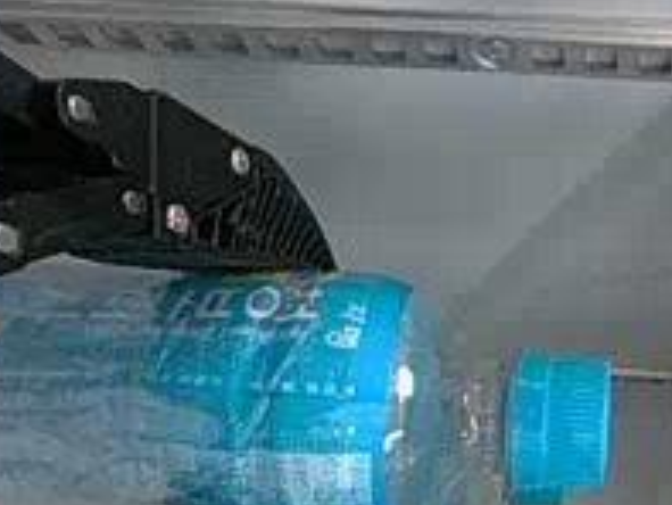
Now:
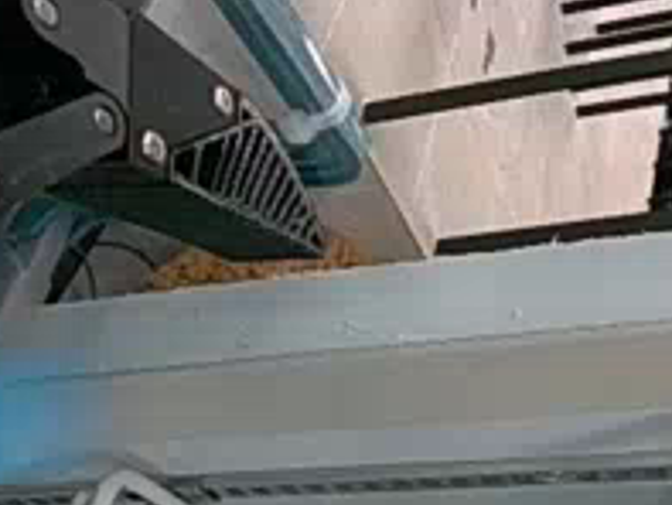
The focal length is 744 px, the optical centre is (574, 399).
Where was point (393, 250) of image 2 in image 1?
out of view
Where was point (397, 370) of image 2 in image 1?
out of view
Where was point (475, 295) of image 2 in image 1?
out of view
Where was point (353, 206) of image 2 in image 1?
out of view
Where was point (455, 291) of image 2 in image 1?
out of view
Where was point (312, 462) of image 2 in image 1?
out of view
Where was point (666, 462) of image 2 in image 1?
out of view
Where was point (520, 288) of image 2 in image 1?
out of view
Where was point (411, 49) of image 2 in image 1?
out of view
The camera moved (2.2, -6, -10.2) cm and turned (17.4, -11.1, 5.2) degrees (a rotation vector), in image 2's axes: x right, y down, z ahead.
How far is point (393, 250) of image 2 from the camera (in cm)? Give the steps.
In image 1: out of view, so can't triangulate
Estimated depth ~ 128.1 cm
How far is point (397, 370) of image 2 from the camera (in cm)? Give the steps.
In image 1: out of view, so can't triangulate
Estimated depth ~ 26.1 cm
